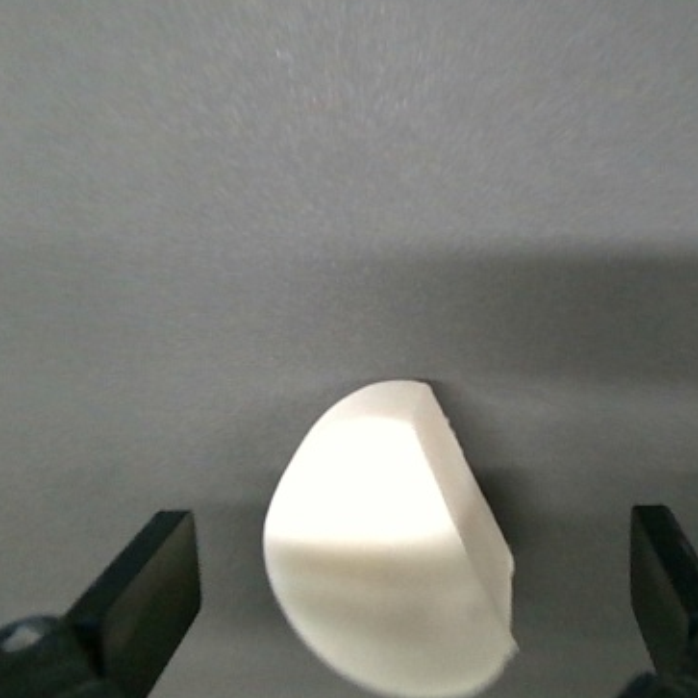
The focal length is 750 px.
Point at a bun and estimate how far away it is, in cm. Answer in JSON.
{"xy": [387, 566], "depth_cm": 14.3}
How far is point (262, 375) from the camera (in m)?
0.175
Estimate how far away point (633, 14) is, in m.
0.158
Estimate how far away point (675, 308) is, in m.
0.166
